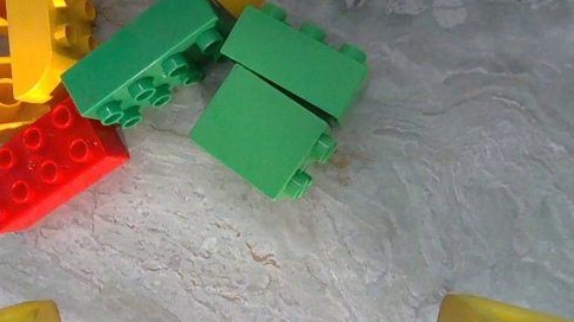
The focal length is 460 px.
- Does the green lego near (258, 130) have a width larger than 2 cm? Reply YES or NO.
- YES
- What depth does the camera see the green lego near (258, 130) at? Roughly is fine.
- 16 cm
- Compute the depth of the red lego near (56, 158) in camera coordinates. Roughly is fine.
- 19 cm
